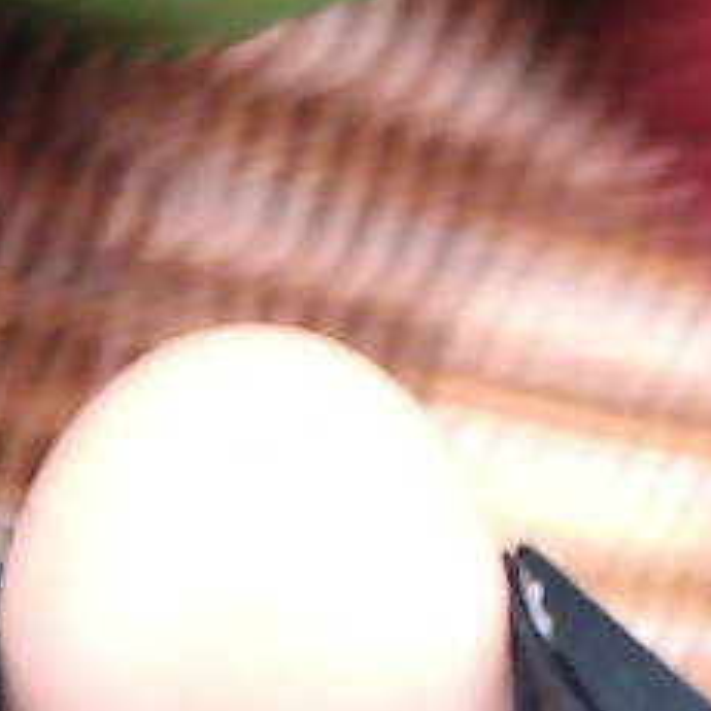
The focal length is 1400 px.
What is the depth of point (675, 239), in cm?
17.6
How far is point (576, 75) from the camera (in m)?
0.169
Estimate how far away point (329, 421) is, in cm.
11.3
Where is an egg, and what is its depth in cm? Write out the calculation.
Position in the image: (251, 613)
Endpoints: (1, 666), (508, 666)
Apparent size = 508 - 1 = 507 px
Actual size ≈ 4.0 cm
Depth = focal length * actual size / apparent size = 1400 * 4.0 / 507 = 11.0 cm
